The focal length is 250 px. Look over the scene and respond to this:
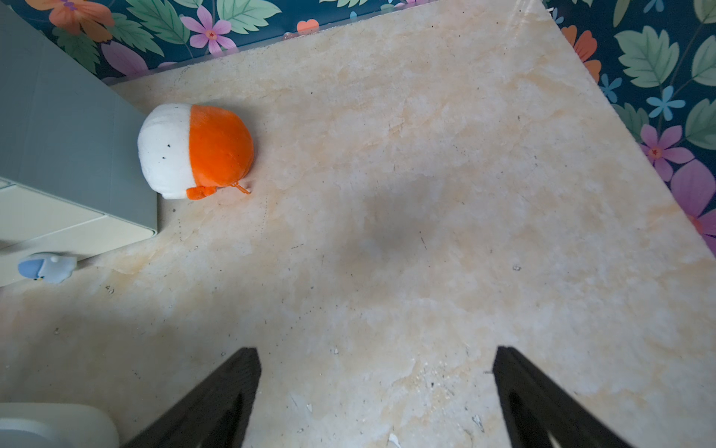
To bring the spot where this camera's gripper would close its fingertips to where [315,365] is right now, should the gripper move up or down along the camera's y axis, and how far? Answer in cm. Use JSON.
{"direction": "down", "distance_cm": 6.5}

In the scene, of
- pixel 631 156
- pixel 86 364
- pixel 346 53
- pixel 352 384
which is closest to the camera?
pixel 352 384

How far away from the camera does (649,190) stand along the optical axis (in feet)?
0.803

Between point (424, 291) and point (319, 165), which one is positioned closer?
point (424, 291)

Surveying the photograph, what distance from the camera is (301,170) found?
276 millimetres

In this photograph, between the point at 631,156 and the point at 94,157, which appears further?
the point at 631,156

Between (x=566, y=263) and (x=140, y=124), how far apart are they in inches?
17.43

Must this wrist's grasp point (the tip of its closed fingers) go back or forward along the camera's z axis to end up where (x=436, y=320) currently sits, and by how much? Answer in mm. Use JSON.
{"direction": "forward", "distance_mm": 124}

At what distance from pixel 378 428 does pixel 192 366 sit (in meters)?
0.169

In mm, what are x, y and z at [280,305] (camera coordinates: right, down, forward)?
(-77, 73, 233)

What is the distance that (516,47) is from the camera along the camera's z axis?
1.032ft

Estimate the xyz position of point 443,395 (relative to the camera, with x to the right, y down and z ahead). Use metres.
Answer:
(0.064, 0.131, 0.202)

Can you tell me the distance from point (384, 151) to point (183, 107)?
19.9 cm

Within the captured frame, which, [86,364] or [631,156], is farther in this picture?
[631,156]

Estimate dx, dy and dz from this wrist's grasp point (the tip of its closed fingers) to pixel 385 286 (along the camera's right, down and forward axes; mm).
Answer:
(19, 6, 136)

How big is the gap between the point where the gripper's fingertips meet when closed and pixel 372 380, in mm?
135

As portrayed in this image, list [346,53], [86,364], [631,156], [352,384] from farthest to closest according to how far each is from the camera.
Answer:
1. [346,53]
2. [631,156]
3. [86,364]
4. [352,384]

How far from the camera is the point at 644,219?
0.236m

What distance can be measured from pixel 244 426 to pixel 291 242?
0.166 meters

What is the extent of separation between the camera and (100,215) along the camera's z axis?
20.7 cm

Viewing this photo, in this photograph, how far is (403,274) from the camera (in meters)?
0.234

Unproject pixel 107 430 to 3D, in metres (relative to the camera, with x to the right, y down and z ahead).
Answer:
(-0.212, 0.160, 0.206)

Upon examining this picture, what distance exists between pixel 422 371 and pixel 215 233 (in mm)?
234

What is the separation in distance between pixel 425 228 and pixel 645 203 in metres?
0.213

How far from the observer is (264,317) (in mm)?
230

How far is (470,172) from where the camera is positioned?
0.263 m

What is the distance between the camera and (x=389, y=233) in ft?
0.811
